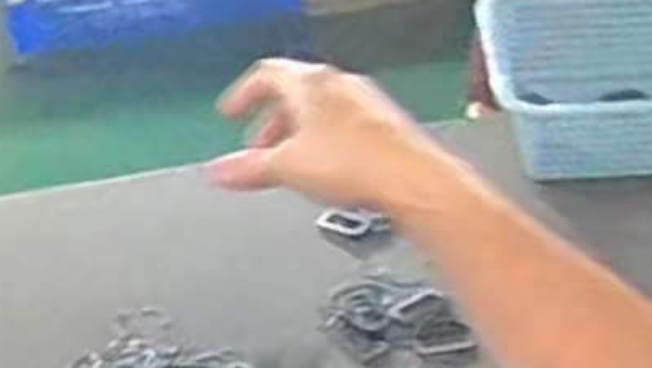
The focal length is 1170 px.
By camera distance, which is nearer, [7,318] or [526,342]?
[526,342]

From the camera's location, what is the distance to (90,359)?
3.793 feet

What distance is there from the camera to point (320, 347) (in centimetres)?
116.0

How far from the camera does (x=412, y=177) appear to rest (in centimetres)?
50.1

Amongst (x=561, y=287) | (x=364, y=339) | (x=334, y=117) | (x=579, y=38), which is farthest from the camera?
(x=579, y=38)

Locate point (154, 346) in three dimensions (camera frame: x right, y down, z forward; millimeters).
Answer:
(-170, 161, 1164)

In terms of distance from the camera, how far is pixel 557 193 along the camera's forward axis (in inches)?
52.86

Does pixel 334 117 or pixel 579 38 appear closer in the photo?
pixel 334 117

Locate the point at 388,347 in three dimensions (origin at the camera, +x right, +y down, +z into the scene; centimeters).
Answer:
(6.1, 16.0, 114.6)

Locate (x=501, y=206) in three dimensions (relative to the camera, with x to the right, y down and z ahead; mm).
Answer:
(71, 9, 475)

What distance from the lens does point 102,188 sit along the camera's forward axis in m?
1.39

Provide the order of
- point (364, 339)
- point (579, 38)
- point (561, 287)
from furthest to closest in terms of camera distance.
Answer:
point (579, 38) → point (364, 339) → point (561, 287)

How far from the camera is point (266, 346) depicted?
1155 millimetres

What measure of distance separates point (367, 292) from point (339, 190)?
0.70 m

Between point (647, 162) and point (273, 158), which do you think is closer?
point (273, 158)

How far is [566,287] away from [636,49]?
3.400ft

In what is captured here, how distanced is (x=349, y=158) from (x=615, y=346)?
138 mm

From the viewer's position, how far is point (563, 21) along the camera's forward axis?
144.0 centimetres

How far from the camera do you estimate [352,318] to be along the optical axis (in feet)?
3.89

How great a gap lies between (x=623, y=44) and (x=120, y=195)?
637 mm

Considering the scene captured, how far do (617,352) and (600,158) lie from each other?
885mm

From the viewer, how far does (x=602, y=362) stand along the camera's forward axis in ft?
1.51
